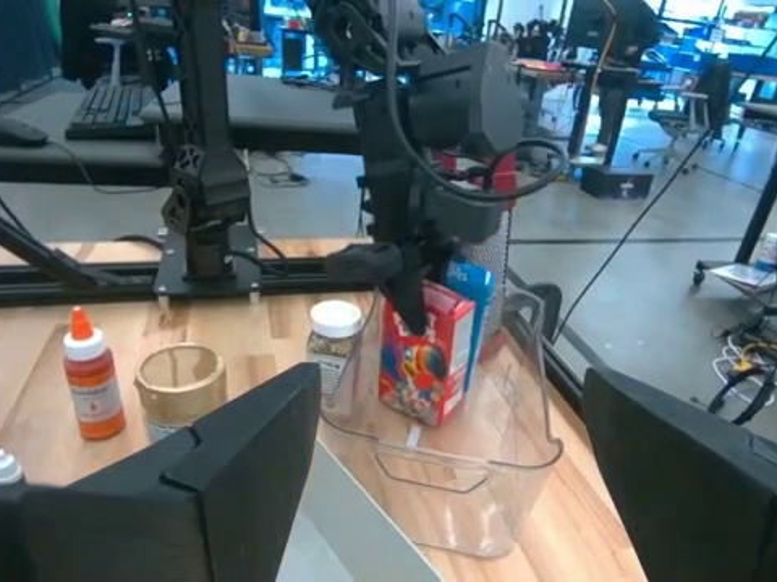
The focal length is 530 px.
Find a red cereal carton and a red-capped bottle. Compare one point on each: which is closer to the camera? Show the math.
Red cereal carton: at (423, 358), depth ≈ 47.7 cm
Red-capped bottle: at (91, 379), depth ≈ 41.3 cm
Depths: 41.3 < 47.7
Closer: red-capped bottle
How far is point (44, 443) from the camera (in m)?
0.430
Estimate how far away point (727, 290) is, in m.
2.885
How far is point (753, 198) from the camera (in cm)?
458.9
